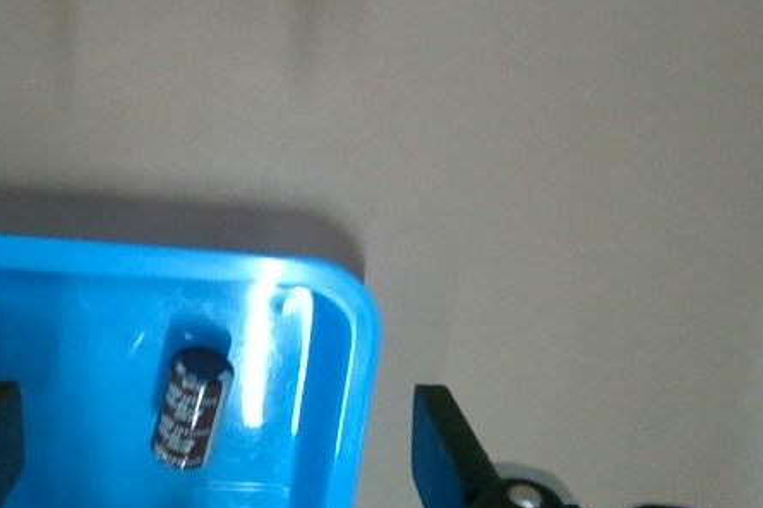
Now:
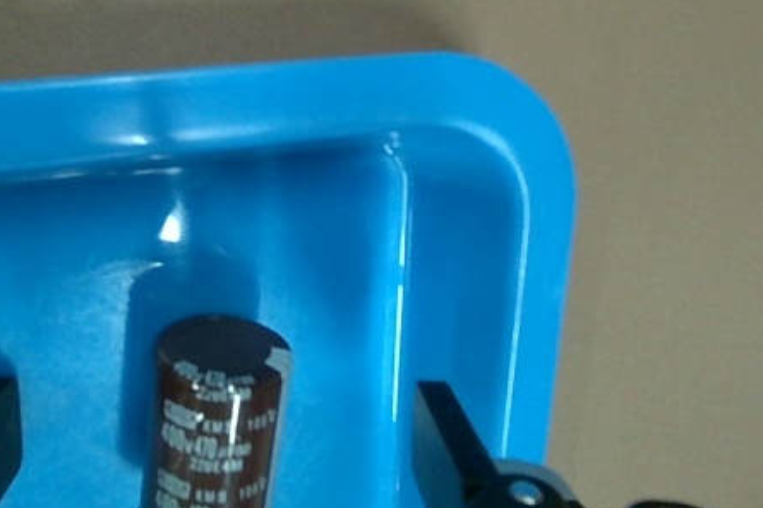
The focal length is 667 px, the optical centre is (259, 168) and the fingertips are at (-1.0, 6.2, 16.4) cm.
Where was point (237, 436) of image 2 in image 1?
[199, 406]
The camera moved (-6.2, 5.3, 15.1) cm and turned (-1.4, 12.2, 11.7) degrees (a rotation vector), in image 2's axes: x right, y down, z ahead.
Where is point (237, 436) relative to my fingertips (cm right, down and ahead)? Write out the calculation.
In image 1: (199, 406)
Lens distortion: small
With the camera's turn undone = (199, 406) rotated by (1.4, -12.2, -11.7) degrees = (103, 418)
Disparity in x = 103 − 237 = -134 px
Pixels from centre = 103 − 259 = -156 px
Depth = (focal length × move right − pixels from centre × move ahead) ÷ disparity = (667 × (-6.2) − (-156) × 15.1) ÷ (-134) = (-4135.4 − (-2355.6)) ÷ (-134) = -1779.8 ÷ (-134) = 13.3 cm
Right of the camera = (x − centre x) × depth ÷ focal length = (237 − 259) × 13.3 ÷ 667 = -0.4 cm
Down from the camera = (y − centre y) × depth ÷ focal length = (436 − 168) × 13.3 ÷ 667 = 5.3 cm
From the fingertips = (right, down, depth) − fingertips = (-0.4, 5.3, 13.3) − (-1.0, 6.2, 16.4) = (0.6, -0.9, -3.1) cm
If I closed now, would that point be between the fingertips? maybe
